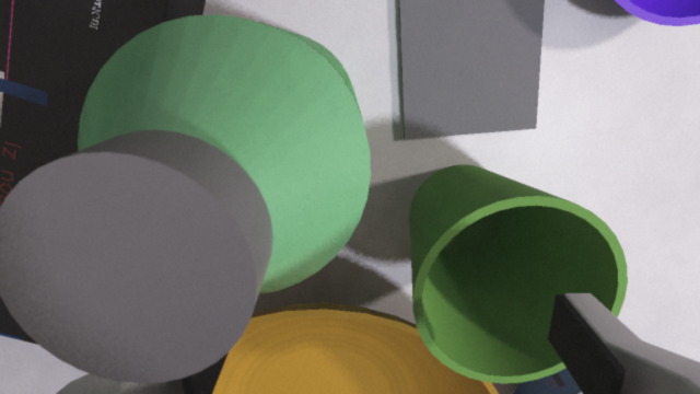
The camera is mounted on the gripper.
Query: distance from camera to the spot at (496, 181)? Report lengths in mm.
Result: In this image, the depth of the spot at (496, 181) is roughly 157 millimetres.
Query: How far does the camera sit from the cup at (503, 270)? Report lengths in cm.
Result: Looking through the camera, the cup at (503, 270) is about 19.5 centimetres away.
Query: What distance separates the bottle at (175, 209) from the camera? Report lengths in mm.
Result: Seen from the camera, the bottle at (175, 209) lies at a depth of 47 millimetres.
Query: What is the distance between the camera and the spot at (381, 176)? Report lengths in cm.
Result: The depth of the spot at (381, 176) is 20.5 centimetres.
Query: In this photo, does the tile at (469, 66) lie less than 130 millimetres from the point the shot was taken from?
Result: no
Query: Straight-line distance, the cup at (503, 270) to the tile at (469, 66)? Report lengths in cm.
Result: The Euclidean distance from the cup at (503, 270) to the tile at (469, 66) measures 9.2 centimetres.
